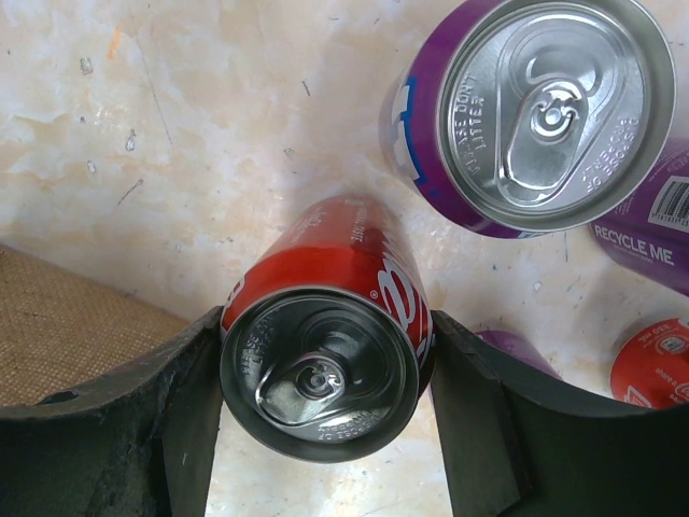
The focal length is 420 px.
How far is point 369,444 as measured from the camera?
0.388 ft

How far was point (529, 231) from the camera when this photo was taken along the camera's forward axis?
0.105 metres

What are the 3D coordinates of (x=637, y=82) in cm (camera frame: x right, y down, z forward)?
(6.7, -4.1, 9.6)

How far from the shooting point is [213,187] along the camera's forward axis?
0.703ft

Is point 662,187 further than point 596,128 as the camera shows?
Yes

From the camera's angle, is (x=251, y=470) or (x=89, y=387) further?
(x=251, y=470)

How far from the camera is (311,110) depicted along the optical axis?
203mm

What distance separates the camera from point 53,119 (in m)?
0.206

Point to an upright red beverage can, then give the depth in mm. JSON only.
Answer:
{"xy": [323, 355], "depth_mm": 108}

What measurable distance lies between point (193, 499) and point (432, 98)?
11.7cm

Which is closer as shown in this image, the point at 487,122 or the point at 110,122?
the point at 487,122

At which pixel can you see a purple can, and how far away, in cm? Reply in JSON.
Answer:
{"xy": [538, 108], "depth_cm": 9.5}

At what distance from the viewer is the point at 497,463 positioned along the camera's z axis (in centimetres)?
8.6

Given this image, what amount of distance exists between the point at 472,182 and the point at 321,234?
53 mm

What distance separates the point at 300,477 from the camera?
0.865 feet

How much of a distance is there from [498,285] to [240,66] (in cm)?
17.2

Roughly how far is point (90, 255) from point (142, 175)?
0.179 feet

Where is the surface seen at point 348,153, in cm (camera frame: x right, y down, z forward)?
(0.2, -5.4, 20.9)

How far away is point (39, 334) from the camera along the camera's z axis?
0.198 meters
